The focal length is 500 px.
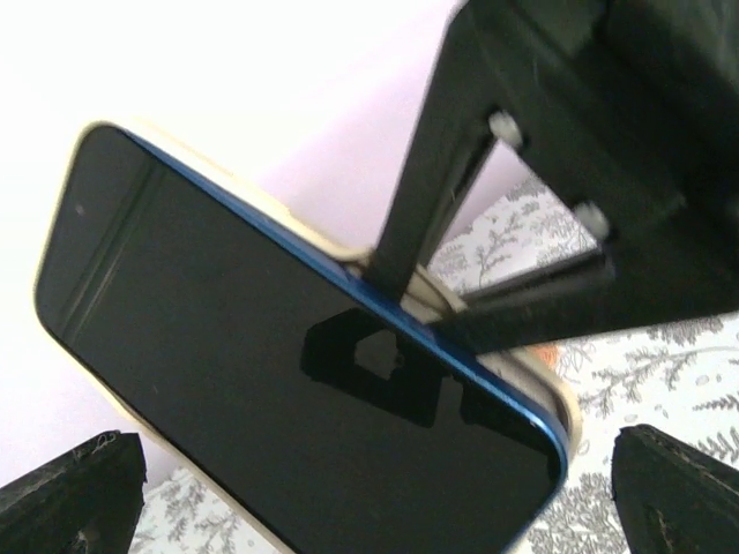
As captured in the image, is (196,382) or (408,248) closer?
(408,248)

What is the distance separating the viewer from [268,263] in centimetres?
11.8

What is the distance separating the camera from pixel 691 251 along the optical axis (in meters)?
0.076

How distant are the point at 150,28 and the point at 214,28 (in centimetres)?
4.0

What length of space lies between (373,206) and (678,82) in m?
0.393

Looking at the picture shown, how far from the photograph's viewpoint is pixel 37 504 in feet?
0.219

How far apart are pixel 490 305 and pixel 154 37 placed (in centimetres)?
29.8

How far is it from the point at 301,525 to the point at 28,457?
0.336 metres

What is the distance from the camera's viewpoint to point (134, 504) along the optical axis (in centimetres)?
9.3

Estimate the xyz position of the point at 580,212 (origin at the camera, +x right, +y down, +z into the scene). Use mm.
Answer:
(36, -11, 85)

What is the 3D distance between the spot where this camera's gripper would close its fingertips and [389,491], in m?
0.027

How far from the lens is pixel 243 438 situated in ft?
0.429

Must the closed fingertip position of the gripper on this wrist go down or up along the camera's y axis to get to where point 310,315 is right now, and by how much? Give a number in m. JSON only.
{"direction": "up", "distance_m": 0.025}

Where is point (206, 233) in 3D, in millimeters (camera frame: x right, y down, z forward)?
(-40, -11, 123)

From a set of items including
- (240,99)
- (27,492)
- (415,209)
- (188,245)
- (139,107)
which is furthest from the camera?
(240,99)

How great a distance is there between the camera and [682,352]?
1.100 feet

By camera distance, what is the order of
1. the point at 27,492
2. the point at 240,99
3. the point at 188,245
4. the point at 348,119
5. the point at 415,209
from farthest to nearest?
1. the point at 348,119
2. the point at 240,99
3. the point at 188,245
4. the point at 415,209
5. the point at 27,492

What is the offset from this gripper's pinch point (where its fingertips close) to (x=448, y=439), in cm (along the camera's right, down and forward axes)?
(1.6, 0.1, 1.3)

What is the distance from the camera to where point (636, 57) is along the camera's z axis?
0.069 metres

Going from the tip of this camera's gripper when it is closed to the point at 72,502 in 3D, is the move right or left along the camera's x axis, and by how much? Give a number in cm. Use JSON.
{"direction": "left", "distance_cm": 4.6}

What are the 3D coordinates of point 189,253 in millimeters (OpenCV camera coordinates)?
(-45, -6, 126)

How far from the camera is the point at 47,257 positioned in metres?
0.145

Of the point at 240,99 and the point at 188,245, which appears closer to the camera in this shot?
the point at 188,245

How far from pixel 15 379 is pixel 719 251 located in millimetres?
400

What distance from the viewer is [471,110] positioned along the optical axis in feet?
0.288

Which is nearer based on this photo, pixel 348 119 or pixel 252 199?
pixel 252 199

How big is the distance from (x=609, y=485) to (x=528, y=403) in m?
0.238
